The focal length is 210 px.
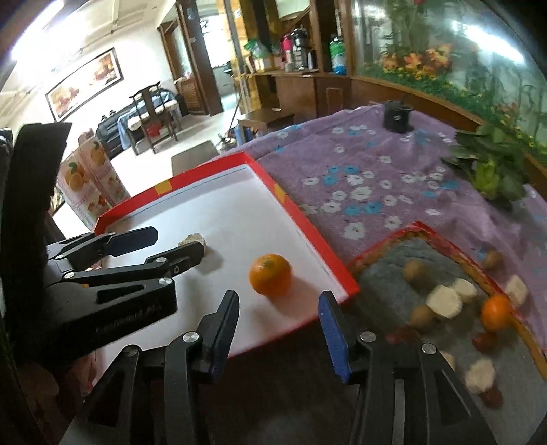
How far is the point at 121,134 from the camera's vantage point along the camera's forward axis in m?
2.377

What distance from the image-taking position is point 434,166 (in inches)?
10.55

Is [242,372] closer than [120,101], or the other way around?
[242,372]

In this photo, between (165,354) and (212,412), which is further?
(212,412)

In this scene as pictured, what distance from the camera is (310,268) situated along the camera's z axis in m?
0.185

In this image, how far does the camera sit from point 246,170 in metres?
0.304

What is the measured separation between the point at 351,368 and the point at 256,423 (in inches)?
4.07

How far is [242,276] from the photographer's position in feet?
0.612

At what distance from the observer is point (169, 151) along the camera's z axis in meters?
2.370

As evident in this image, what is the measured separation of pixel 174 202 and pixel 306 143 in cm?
24.5

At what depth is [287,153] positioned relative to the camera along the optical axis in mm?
329

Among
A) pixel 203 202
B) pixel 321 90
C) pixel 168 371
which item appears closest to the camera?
pixel 168 371

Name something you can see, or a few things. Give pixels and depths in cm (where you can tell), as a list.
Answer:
- pale fruit chunk (193, 238)
- orange (270, 274): 15.5 cm

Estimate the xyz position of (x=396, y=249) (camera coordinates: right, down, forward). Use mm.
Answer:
(117, 6, 182)

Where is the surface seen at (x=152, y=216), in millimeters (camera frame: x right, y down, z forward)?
(-178, -39, 266)

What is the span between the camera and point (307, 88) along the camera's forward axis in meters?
1.165

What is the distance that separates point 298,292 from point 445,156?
1.295ft

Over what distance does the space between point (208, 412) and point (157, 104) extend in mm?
3440
